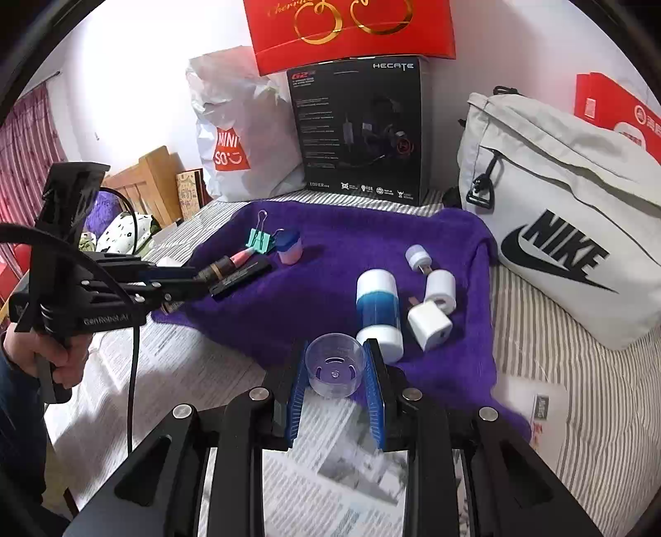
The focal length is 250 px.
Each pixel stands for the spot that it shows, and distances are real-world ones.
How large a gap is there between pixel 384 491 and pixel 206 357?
0.197 metres

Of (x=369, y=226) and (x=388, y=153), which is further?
(x=388, y=153)

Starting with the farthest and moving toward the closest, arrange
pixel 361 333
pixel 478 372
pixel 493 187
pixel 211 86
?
pixel 211 86, pixel 493 187, pixel 361 333, pixel 478 372

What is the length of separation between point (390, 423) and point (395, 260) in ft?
0.749

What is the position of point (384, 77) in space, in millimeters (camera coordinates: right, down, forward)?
(64, -269, 251)

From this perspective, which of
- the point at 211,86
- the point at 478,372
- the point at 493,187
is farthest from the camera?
the point at 211,86

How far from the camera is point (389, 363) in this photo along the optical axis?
19.0 cm

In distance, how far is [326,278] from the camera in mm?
272

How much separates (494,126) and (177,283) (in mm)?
346

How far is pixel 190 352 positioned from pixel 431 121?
0.463 meters

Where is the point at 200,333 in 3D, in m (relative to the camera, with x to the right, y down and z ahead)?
(-0.146, 0.057, 0.241)

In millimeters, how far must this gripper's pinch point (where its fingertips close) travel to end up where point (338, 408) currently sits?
75

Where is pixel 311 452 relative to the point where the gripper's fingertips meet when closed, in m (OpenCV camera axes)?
(-0.019, 0.086, 0.022)

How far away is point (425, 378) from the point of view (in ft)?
0.582

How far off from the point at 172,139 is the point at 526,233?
102.9 centimetres

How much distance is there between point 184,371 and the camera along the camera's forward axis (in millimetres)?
208

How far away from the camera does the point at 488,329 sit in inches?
6.50

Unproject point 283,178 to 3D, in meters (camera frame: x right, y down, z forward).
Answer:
(-0.096, -0.188, 0.432)

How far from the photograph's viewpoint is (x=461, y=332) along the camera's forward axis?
7.88 inches

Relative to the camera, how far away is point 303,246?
1.048 ft

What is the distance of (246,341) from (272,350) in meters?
0.023

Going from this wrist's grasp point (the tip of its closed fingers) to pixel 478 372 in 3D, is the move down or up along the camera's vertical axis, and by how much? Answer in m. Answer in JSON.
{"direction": "down", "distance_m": 0.025}

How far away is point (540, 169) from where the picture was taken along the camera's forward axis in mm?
174

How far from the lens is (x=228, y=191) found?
445 mm

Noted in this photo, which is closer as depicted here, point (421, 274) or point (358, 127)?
point (421, 274)

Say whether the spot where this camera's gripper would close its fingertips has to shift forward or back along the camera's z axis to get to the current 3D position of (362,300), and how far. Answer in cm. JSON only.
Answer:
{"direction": "forward", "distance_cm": 7.5}
